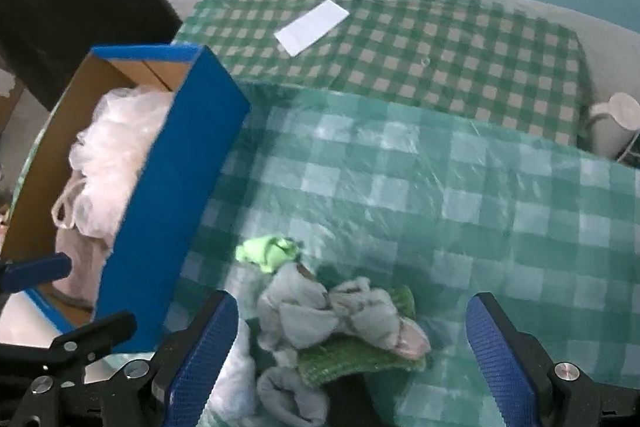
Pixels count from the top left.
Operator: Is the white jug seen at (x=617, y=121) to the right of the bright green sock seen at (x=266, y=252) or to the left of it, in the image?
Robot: right
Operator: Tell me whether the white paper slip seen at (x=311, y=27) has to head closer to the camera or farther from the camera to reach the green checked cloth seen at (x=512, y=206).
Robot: closer
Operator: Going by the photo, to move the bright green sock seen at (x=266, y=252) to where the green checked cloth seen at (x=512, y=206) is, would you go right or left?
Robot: right
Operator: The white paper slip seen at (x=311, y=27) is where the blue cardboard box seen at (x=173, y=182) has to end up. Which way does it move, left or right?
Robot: right
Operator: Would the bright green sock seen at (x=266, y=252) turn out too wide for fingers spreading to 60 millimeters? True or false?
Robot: false
